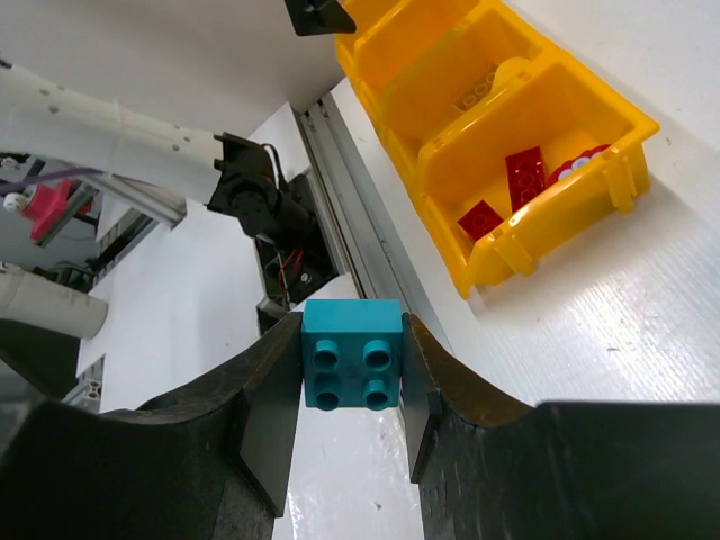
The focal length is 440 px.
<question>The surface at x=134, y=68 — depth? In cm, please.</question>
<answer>64.8 cm.</answer>
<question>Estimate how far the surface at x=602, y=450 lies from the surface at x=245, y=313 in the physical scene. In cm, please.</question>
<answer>59.0 cm.</answer>
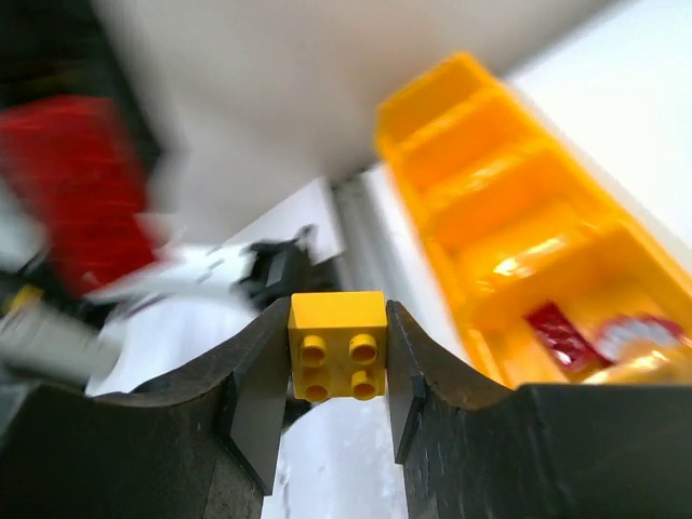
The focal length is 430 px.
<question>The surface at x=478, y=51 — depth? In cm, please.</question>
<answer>64.9 cm.</answer>
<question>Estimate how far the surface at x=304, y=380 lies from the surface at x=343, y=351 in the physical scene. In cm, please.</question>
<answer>1.8 cm.</answer>
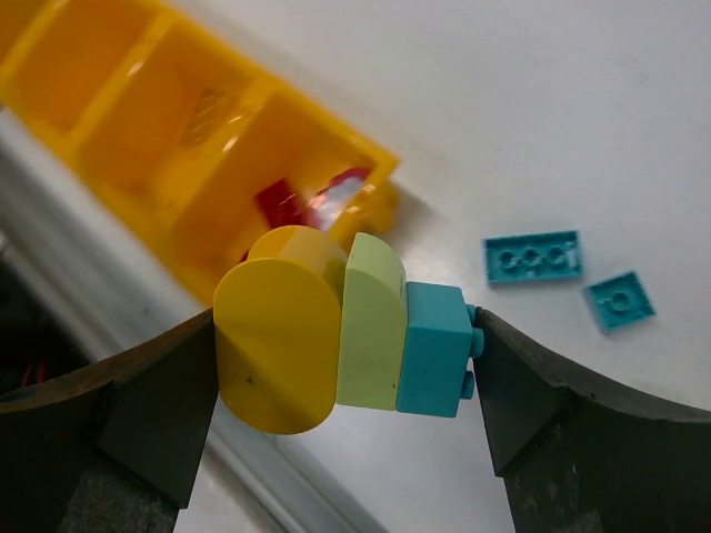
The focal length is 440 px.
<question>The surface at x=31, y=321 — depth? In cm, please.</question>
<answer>41.1 cm.</answer>
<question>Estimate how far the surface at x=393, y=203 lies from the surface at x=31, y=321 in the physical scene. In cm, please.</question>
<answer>36.2 cm.</answer>
